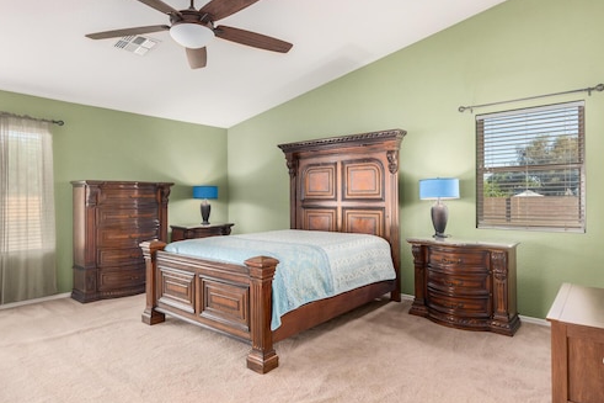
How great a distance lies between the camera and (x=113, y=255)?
4.73 m

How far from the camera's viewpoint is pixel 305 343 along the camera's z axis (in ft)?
10.7

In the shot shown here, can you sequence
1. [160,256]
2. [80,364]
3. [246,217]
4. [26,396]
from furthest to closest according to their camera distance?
[246,217], [160,256], [80,364], [26,396]

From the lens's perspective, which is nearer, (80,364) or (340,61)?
(80,364)

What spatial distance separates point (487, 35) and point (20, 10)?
440 cm

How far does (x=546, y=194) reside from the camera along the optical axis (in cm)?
377

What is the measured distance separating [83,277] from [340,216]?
11.0 feet

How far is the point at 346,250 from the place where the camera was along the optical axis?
372 cm

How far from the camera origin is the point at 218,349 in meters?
3.14

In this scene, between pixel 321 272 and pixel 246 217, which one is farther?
pixel 246 217

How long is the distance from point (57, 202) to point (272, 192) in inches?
118

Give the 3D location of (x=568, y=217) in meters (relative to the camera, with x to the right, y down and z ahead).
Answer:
(2.54, 0.15, 3.67)

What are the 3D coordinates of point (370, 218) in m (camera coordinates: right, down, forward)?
(0.85, 0.21, 4.70)

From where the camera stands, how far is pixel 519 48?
3.85 m

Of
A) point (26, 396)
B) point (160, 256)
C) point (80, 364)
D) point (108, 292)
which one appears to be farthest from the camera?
point (108, 292)

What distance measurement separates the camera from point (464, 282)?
3680 millimetres

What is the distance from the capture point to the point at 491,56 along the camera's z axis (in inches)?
158

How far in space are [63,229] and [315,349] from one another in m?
3.73

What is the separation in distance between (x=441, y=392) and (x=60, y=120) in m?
5.15

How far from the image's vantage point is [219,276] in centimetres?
309

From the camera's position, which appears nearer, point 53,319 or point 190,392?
point 190,392

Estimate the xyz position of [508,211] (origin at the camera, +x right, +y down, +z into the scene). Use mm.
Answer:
(2158, 102, 3995)

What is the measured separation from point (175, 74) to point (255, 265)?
2.89m
